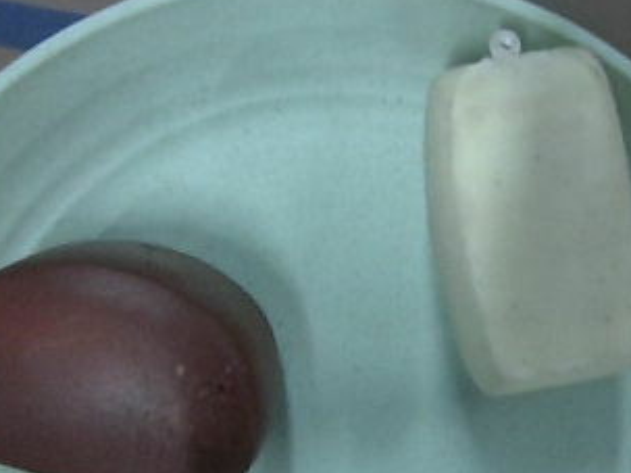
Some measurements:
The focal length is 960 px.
what is distance between the spot at pixel (419, 176) and the spot at pixel (196, 426)
Report lengths in metres. Round it. -> Approximately 0.07 m.
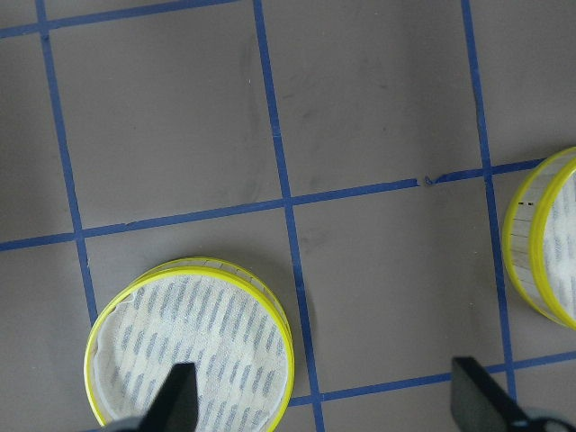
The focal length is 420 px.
what is distance between the spot at pixel (148, 60) and the spot at pixel (415, 341)
Report lengths in metres. Round it. -> Approximately 0.46 m.
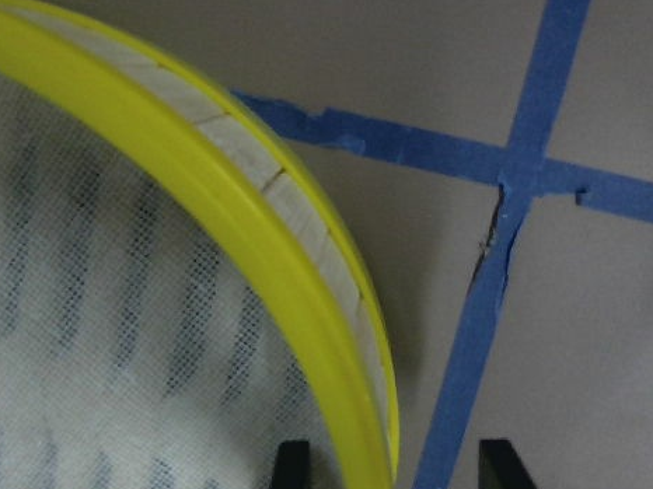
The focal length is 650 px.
what is distance between the spot at pixel (296, 14) and the spot at pixel (261, 350)
Report lengths in metres. Round it. -> Approximately 0.08 m.
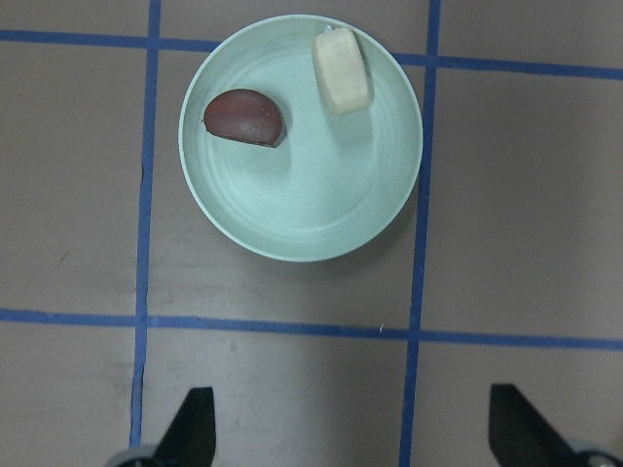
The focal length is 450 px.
what is distance between the spot at pixel (327, 129) and the spot at pixel (475, 35)
Report lengths in metres. Round it. -> Approximately 0.15 m.
